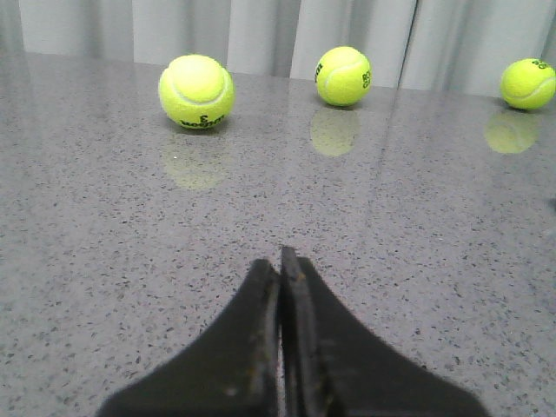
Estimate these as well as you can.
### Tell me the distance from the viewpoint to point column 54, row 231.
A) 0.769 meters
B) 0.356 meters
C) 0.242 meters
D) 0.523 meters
C

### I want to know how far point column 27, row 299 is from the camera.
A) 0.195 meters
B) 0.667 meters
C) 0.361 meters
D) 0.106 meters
A

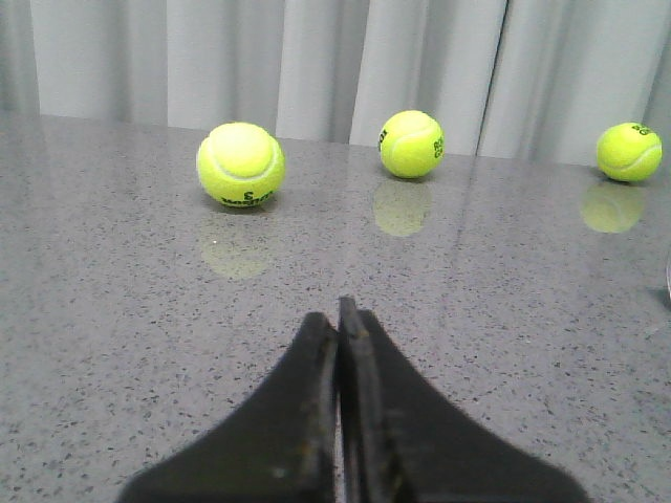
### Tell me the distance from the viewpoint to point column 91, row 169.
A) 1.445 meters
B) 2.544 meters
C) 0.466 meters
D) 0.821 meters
C

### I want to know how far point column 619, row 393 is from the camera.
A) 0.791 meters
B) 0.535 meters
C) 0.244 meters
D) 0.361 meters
C

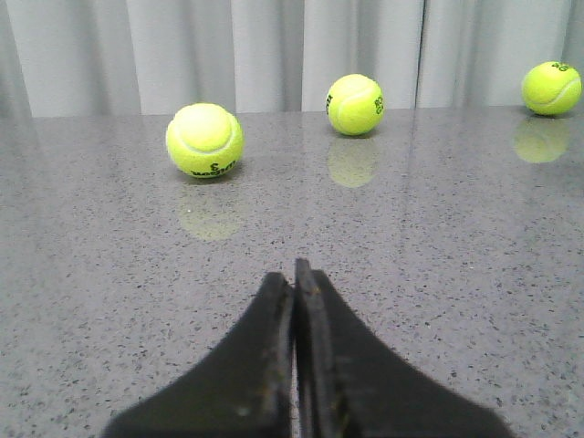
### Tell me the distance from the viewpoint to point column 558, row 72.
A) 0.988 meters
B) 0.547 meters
B

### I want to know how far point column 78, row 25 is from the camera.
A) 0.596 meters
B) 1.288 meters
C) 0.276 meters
A

